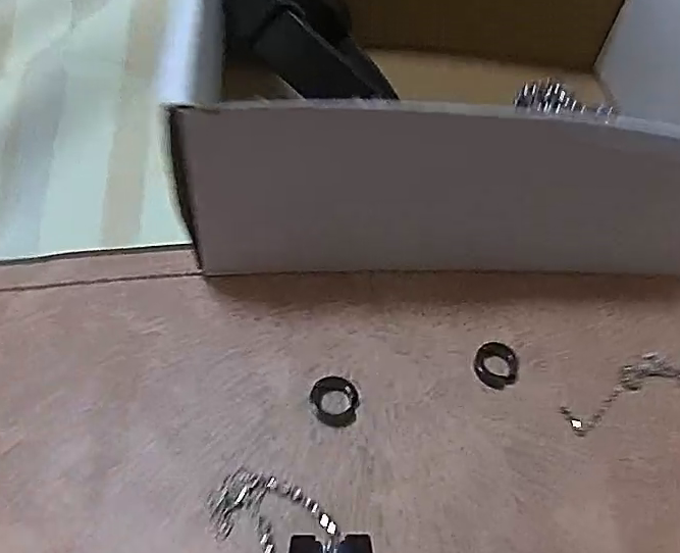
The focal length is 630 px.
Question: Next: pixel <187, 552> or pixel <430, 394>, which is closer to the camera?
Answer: pixel <187, 552>

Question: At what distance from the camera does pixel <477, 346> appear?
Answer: 18.4 cm

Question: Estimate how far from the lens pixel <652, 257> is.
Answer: 19.6 cm

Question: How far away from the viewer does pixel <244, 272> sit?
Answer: 18.9 cm

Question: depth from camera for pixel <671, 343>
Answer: 19.3 cm

